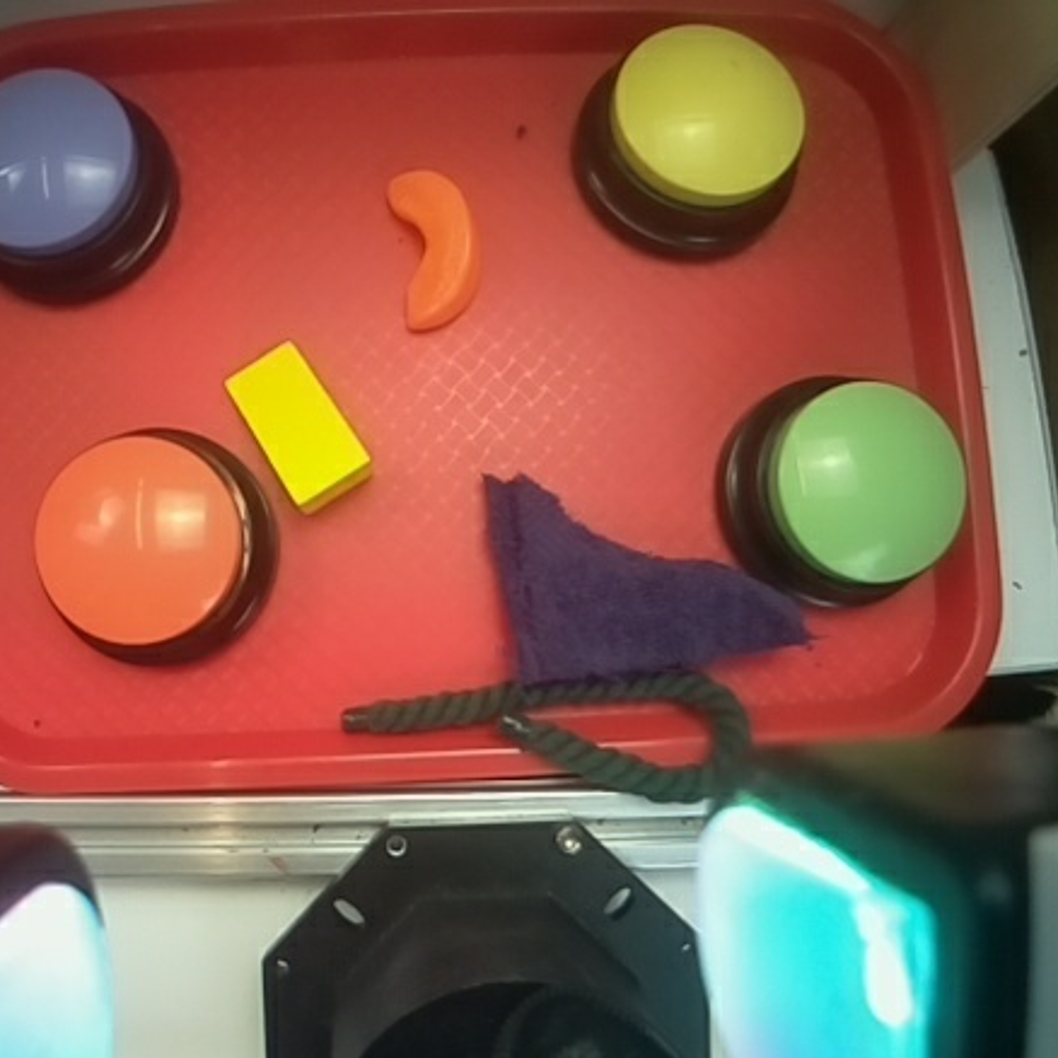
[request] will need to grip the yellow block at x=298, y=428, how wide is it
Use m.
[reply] 0.032 m.
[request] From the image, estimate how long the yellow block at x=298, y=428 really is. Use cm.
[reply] 6.0 cm.
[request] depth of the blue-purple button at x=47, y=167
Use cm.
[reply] 28.4 cm.
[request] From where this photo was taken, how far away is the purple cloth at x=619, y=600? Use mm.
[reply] 291 mm.
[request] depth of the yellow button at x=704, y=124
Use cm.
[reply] 28.0 cm.
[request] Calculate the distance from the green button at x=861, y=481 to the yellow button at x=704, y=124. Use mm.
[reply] 141 mm.
